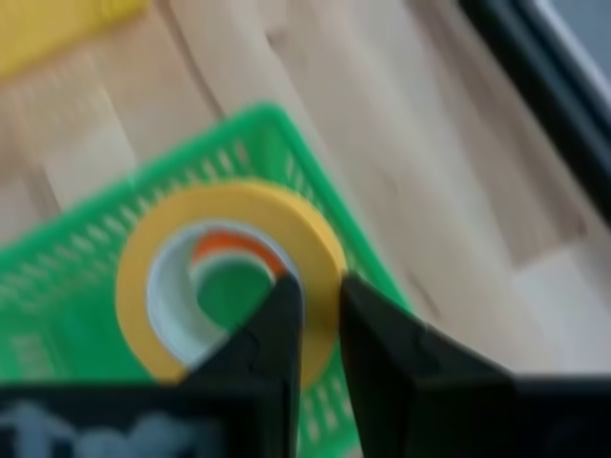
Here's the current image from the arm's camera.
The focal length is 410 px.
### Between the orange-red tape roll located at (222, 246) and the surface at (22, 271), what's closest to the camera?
orange-red tape roll located at (222, 246)

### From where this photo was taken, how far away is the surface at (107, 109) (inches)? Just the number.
8.1

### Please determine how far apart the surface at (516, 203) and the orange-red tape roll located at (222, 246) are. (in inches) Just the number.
5.7

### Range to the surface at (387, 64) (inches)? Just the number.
8.2

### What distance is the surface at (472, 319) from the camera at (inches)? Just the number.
7.4

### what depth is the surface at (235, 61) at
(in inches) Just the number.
8.3

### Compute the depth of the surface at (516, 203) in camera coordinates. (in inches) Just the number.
7.7

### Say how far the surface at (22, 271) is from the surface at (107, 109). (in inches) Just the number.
3.8

